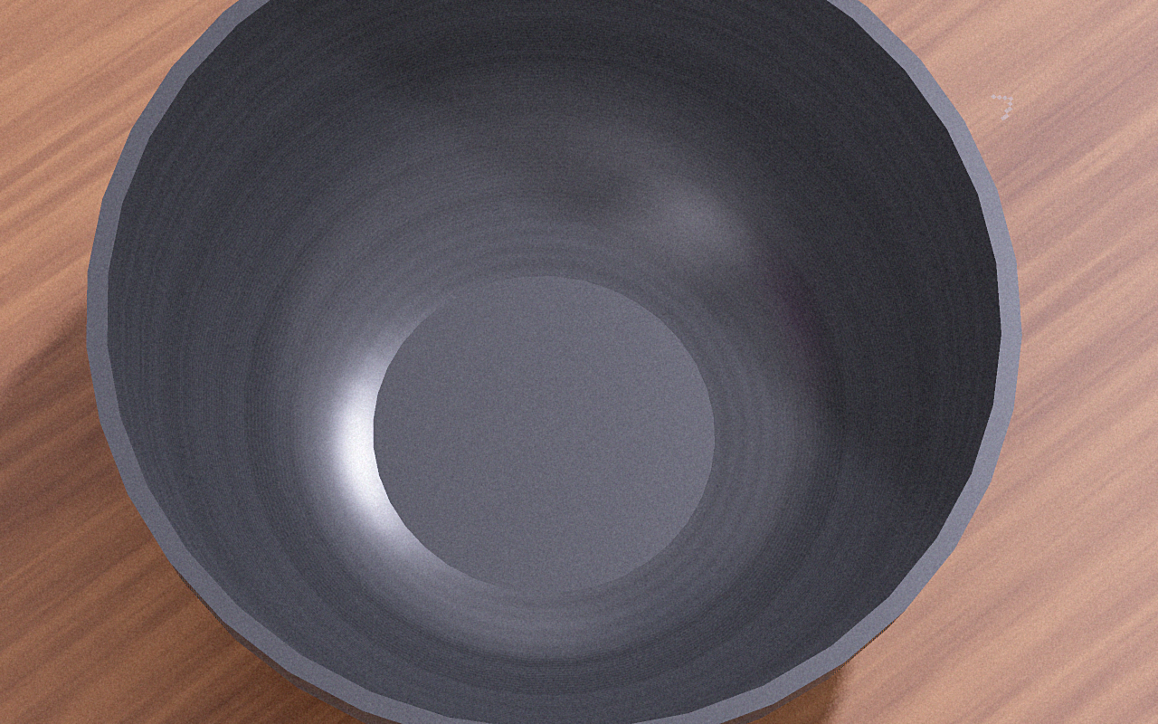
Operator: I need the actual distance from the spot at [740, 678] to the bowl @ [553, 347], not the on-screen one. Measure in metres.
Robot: 0.070
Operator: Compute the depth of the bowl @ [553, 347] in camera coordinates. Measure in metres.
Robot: 0.692
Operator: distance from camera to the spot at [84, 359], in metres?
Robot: 0.692
